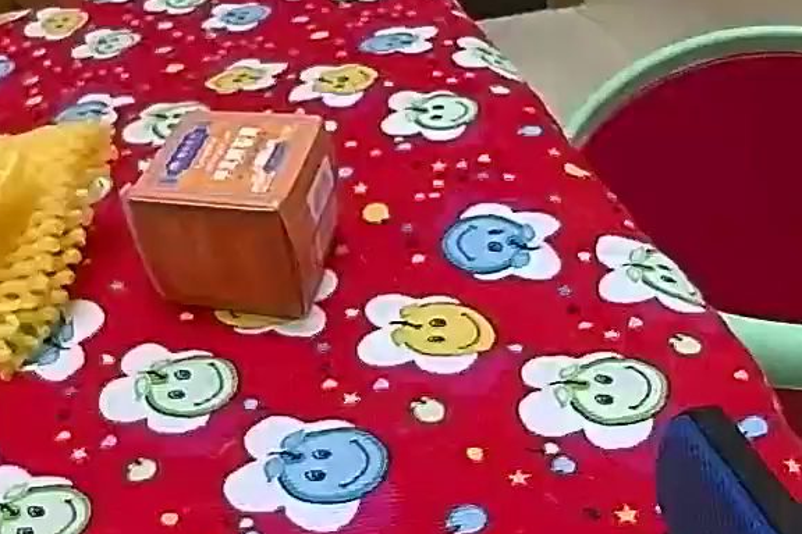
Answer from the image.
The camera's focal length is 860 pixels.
The orange box at <233, 213> is approximately 6.2 cm in width.
The range from the camera to the orange box at <233, 213> is 23.5 cm.
